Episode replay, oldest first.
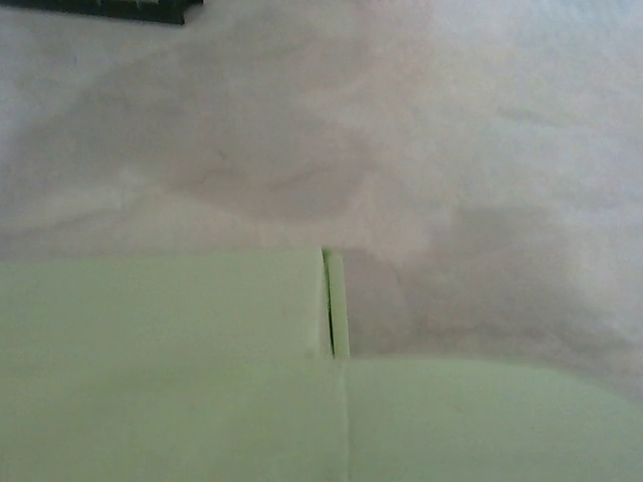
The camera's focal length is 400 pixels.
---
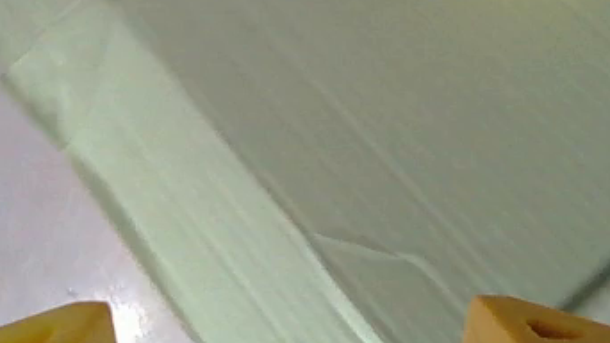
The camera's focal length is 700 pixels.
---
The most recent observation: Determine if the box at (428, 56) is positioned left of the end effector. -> no
